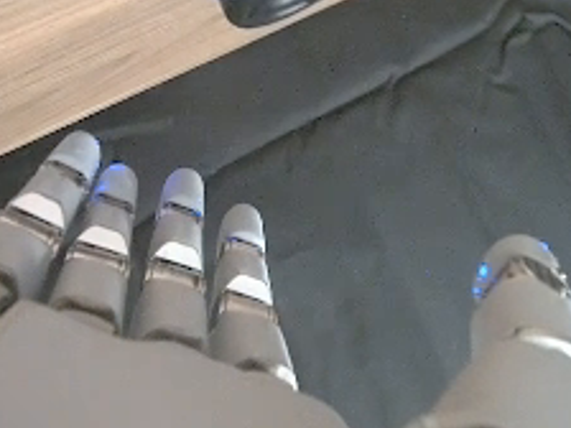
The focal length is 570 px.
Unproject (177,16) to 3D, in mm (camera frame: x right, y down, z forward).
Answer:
(-74, -123, 376)

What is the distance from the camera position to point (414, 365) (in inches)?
20.04

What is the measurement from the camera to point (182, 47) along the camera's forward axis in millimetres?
431

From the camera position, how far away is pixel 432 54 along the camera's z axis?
1.686ft

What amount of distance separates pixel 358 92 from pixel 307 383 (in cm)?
24.1

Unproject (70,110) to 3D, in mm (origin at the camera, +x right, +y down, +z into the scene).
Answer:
(-176, -78, 444)

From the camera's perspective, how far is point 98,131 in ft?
1.620

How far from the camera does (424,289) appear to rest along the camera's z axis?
0.510 meters

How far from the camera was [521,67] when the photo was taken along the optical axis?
51.7 centimetres

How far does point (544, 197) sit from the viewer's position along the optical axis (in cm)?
51.6

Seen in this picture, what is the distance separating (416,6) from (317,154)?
0.148 m

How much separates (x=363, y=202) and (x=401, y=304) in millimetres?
89

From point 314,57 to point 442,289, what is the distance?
21.8 centimetres

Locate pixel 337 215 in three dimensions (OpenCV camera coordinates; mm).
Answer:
(44, 1, 508)

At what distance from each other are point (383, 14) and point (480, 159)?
5.69 inches

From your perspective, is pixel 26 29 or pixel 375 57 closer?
pixel 26 29

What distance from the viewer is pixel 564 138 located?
51.7 cm

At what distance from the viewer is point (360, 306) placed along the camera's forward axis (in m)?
0.508

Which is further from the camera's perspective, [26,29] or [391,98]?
[391,98]

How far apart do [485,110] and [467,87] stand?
0.024 meters
